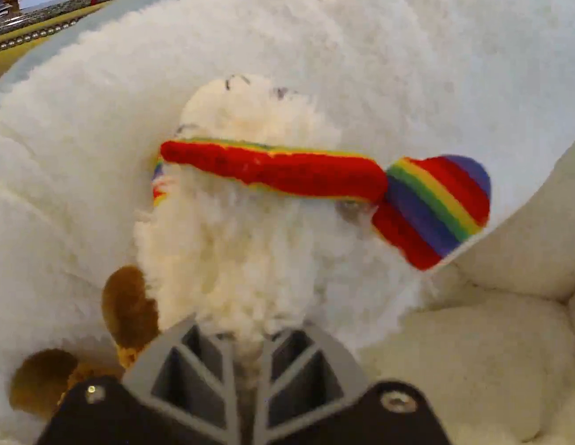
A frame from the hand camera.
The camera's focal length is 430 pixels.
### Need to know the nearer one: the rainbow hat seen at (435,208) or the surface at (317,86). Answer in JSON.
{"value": "rainbow hat seen at (435,208)"}

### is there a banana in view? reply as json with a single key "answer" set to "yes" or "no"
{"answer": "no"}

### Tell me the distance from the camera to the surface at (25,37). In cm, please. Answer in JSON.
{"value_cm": 52.6}

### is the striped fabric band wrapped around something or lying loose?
wrapped around a fluffy thing

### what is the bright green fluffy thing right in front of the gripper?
the fluffy thing in front of the gripper is actually white, not green, and looks like a plush toy.

